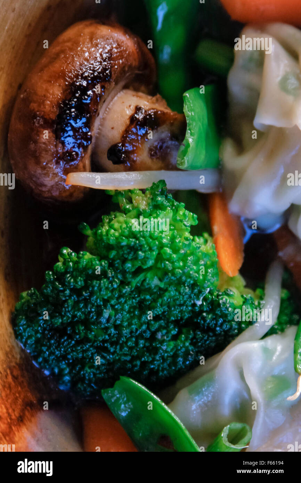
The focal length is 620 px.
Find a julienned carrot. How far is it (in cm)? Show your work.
Position in the image: (226, 234)
Endpoints: (216, 193), (235, 275)
Apparent size = sqrt((235 - 216)**2 + (275 - 193)**2) = 84 px
Actual size ~ 2.1 cm
Distance from the camera = focal length * actual size / apparent size = 620 * 2.1 / 84 = 15.5 cm
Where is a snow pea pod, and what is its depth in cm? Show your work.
Position in the image: (147, 418)
Endpoints: (110, 388), (199, 451)
Apparent size = sqrt((199 - 110)**2 + (451 - 388)**2) = 109 px
Actual size ~ 2.4 cm
Distance from the camera = focal length * actual size / apparent size = 620 * 2.4 / 109 = 13.7 cm
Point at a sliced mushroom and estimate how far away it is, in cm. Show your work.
Position in the image: (91, 113)
Endpoints: (21, 181), (148, 53)
Apparent size = sqrt((148 - 21)**2 + (181 - 53)**2) = 180 px
Actual size ~ 3.9 cm
Distance from the camera = focal length * actual size / apparent size = 620 * 3.9 / 180 = 13.4 cm
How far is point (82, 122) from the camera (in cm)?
13.1
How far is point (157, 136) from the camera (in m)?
0.139
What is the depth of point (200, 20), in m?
0.153
